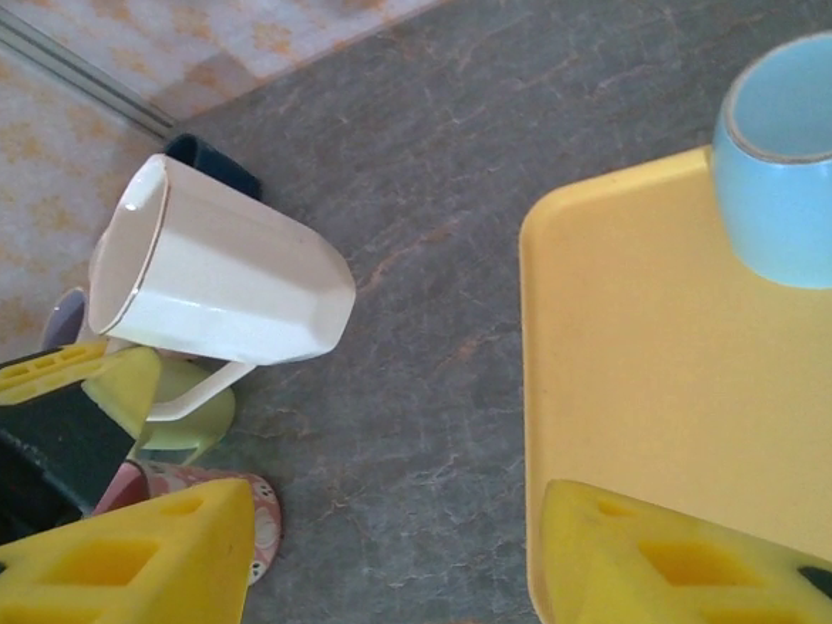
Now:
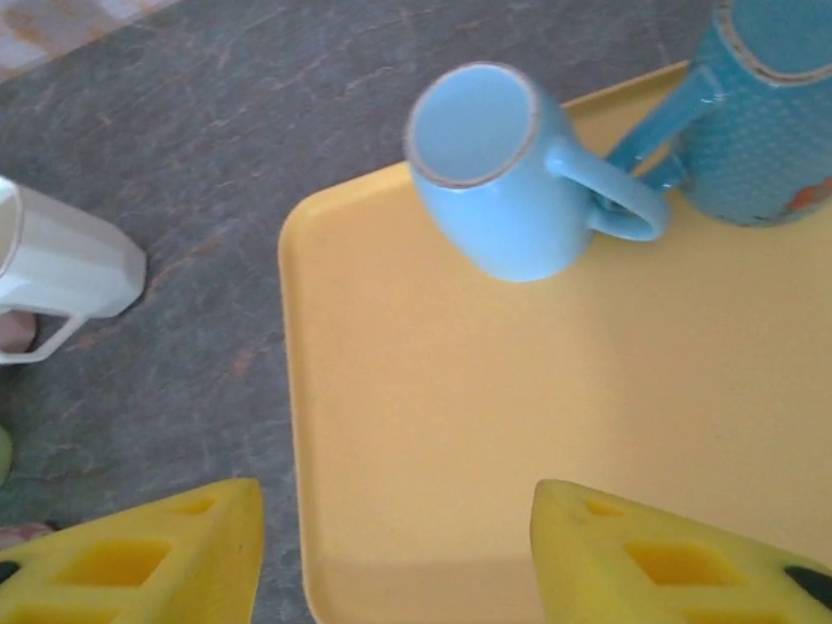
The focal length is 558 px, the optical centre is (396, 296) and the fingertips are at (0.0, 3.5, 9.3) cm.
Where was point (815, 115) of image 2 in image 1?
out of view
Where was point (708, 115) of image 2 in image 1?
out of view
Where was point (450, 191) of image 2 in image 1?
[776, 167]
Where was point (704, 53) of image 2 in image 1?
out of view
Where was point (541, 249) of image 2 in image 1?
out of view
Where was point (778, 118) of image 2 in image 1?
out of view
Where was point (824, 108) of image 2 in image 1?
out of view
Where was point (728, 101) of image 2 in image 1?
out of view
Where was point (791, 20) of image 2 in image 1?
out of view
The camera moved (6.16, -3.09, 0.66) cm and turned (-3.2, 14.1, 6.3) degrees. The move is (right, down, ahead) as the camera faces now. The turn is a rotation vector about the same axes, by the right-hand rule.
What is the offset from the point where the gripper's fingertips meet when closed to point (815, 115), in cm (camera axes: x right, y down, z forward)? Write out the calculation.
Same point in image 1: out of view, so can't triangulate
Depth ≈ 18.8 cm
Right of the camera ≈ 14.3 cm
Down from the camera ≈ -6.2 cm
Offset = (right, down, depth) - fingertips = (14.3, -6.2, 18.8) - (0.0, 3.5, 9.3) = (14.3, -9.7, 9.5) cm
Between the fingers? no
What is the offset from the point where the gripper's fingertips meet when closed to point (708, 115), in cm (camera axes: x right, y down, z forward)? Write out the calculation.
Same point in image 1: out of view, so can't triangulate
Depth ≈ 21.2 cm
Right of the camera ≈ 12.0 cm
Down from the camera ≈ -7.0 cm
Offset = (right, down, depth) - fingertips = (12.0, -7.0, 21.2) - (0.0, 3.5, 9.3) = (12.0, -10.5, 11.9) cm
Between the fingers? no
